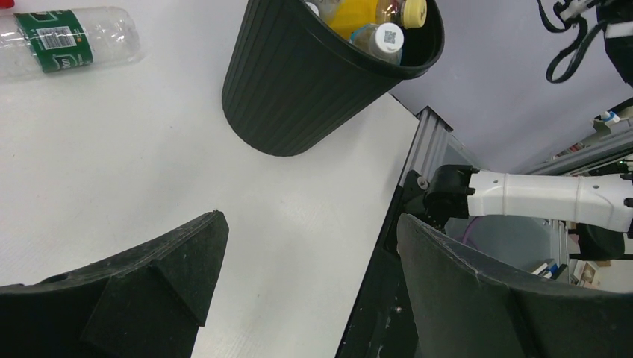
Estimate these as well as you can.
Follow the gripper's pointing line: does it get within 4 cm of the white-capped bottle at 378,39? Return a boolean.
false

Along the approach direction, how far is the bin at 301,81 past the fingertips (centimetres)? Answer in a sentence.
The remaining forward travel before the fingers are even with the bin at 301,81 is 22.7 cm.

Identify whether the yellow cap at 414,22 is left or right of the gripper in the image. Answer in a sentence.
In the photo, the yellow cap at 414,22 is found to the right of the gripper.

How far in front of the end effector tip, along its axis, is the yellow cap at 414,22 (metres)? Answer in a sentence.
Along where the gripper points, the separation between its tips and the yellow cap at 414,22 is 0.285 m.

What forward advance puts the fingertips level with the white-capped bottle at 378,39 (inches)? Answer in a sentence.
For the fingertips to be even with the white-capped bottle at 378,39, the arm must advance 9.6 in.

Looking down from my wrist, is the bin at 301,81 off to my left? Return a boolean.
true

